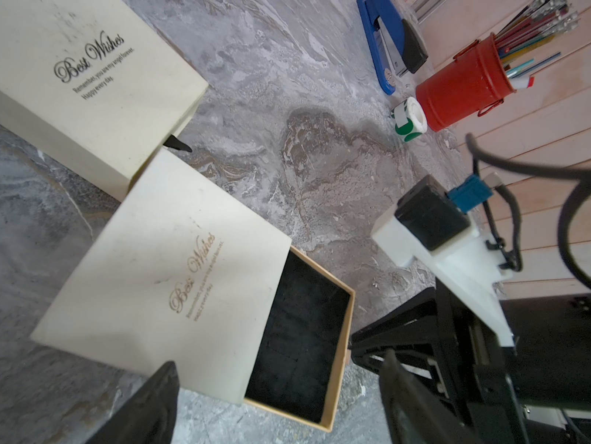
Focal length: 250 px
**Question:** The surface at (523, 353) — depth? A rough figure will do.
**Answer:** 144 millimeters

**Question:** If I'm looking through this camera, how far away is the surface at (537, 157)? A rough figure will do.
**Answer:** 533 millimeters

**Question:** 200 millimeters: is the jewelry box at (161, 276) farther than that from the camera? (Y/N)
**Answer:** N

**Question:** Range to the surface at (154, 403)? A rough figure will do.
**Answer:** 72 millimeters

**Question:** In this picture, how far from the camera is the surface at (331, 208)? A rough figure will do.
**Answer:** 250 millimeters

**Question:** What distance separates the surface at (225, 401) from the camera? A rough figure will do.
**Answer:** 113 millimeters

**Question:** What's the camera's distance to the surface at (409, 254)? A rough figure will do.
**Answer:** 139 millimeters

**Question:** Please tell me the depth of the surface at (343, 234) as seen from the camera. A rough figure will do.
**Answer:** 251 millimeters

